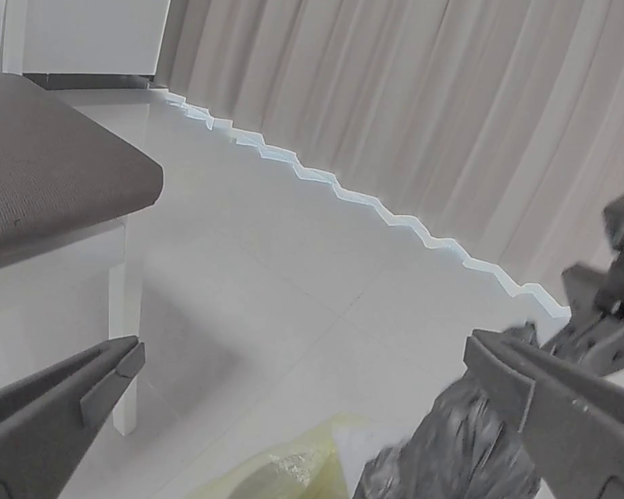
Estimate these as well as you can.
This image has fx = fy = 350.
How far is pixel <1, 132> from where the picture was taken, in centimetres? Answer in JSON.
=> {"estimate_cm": 22.7}
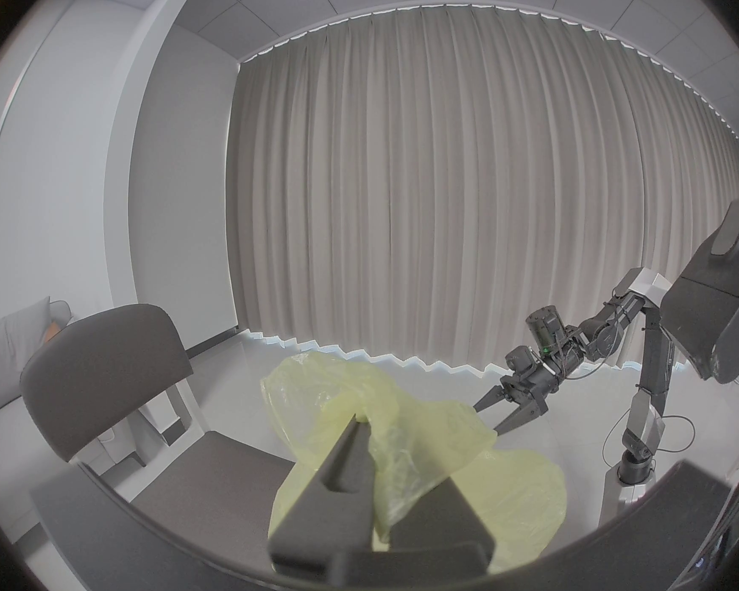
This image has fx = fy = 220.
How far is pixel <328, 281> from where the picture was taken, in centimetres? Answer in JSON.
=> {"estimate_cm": 169.3}
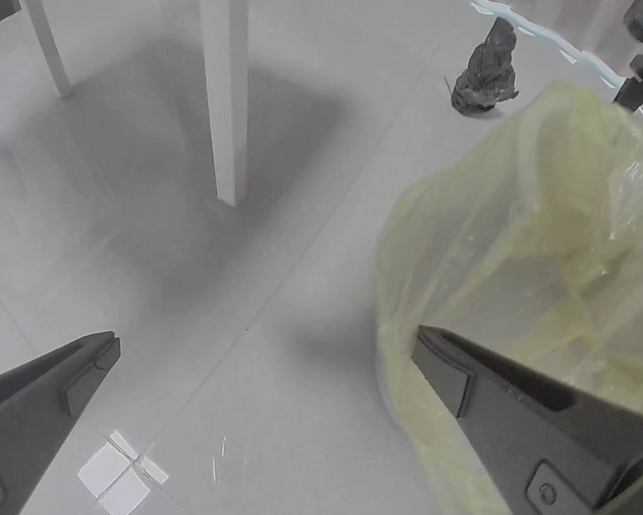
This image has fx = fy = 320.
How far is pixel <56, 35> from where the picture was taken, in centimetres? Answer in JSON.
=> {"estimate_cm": 44.2}
